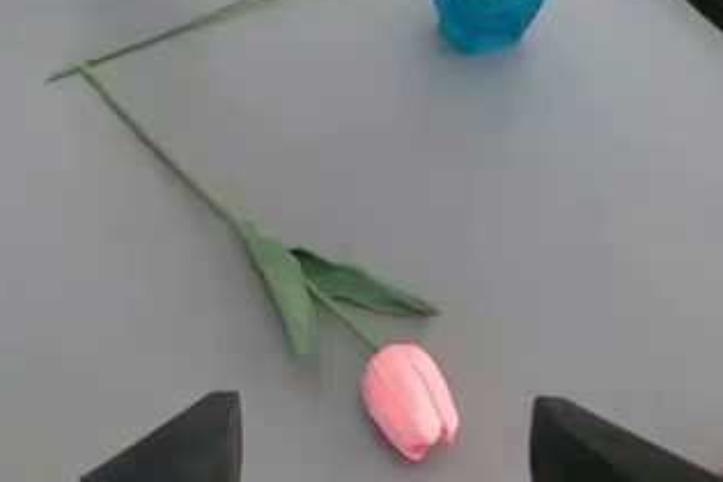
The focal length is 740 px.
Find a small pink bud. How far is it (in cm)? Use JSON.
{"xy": [402, 384], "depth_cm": 29.6}
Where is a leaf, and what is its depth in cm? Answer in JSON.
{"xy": [343, 278], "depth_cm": 35.4}
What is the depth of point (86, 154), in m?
0.420
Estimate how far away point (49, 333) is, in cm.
34.5
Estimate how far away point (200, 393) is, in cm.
32.4
